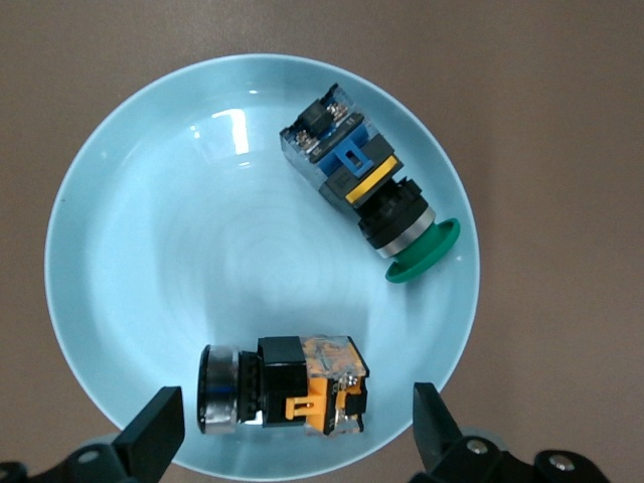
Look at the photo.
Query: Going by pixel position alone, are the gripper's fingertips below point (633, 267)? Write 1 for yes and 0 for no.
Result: 1
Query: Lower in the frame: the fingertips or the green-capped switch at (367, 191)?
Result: the fingertips
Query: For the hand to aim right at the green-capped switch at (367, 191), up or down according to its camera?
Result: up
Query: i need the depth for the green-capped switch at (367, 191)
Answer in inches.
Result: 5.8
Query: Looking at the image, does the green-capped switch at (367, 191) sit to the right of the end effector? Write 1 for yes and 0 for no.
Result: 1
